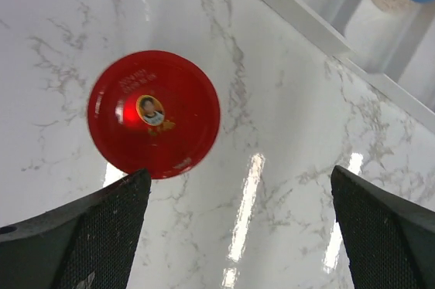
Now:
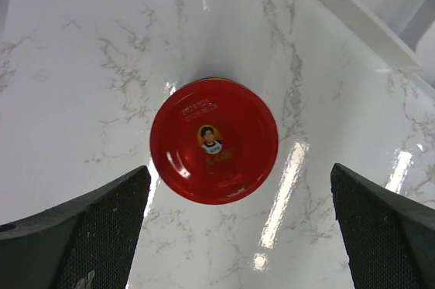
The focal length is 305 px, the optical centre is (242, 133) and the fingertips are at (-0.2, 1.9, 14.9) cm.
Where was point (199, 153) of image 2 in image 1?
[140, 125]
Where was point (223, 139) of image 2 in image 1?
[164, 110]
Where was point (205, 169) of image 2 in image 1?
[148, 141]
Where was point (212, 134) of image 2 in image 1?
[152, 105]
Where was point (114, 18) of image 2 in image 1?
[47, 15]
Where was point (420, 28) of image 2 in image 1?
[347, 17]
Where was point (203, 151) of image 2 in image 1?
[145, 122]
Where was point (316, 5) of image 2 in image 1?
out of view
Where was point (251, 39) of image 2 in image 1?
[192, 33]
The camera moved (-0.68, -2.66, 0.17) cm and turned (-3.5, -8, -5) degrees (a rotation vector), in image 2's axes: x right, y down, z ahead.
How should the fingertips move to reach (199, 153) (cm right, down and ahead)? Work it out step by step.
Same point in image 1: (140, 125)
Lens distortion: small
With the camera's turn undone = (140, 125) rotated by (3.5, 8, 5) degrees = (187, 100)
Parallax in y = 100 - 153 = -53 px
Pixels from centre = 100 - 133 = -33 px
Depth = (focal length * move down - pixels from centre * move ahead) / parallax = (305 * (-2.66) - (-33) * 0.17) / (-53) = (-811.3 - (-5.61)) / (-53) = -805.69 / (-53) = 15.2 cm
Right of the camera = (x - centre x) * depth / focal length = (199 - 242) * 15.2 / 305 = -2.1 cm
Down from the camera = (y - centre y) * depth / focal length = (153 - 133) * 15.2 / 305 = 1.0 cm
From the fingertips = (right, down, depth) - fingertips = (-2.1, 1.0, 15.2) - (-0.2, 1.9, 14.9) = (-1.9, -0.9, 0.3) cm
If I closed now, would that point be between the fingertips? maybe
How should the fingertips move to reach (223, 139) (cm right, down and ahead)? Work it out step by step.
Same point in image 1: (164, 110)
Lens distortion: small
With the camera's turn undone = (164, 110) rotated by (3.5, 8, 5) degrees = (211, 87)
Parallax in y = 87 - 139 = -52 px
Pixels from centre = 87 - 133 = -46 px
Depth = (focal length * move down - pixels from centre * move ahead) / parallax = (305 * (-2.66) - (-46) * 0.17) / (-52) = (-811.3 - (-7.82)) / (-52) = -803.48 / (-52) = 15.5 cm
Right of the camera = (x - centre x) * depth / focal length = (223 - 242) * 15.5 / 305 = -1.0 cm
Down from the camera = (y - centre y) * depth / focal length = (139 - 133) * 15.5 / 305 = 0.3 cm
From the fingertips = (right, down, depth) - fingertips = (-1.0, 0.3, 15.5) - (-0.2, 1.9, 14.9) = (-0.8, -1.6, 0.6) cm
If I closed now, would that point be between the fingertips? maybe
